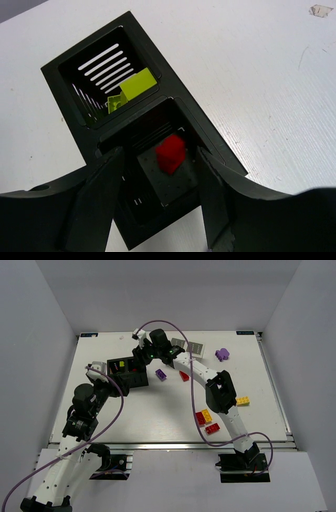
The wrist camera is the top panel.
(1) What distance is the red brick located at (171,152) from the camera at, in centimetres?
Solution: 25.8cm
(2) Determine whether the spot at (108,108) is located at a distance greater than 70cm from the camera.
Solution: No
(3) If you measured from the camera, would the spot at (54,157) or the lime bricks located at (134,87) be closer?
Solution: The lime bricks located at (134,87)
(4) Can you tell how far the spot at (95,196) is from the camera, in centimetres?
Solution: 9.1cm
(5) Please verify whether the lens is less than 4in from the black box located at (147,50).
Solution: No
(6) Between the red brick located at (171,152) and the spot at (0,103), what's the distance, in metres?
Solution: 0.324m
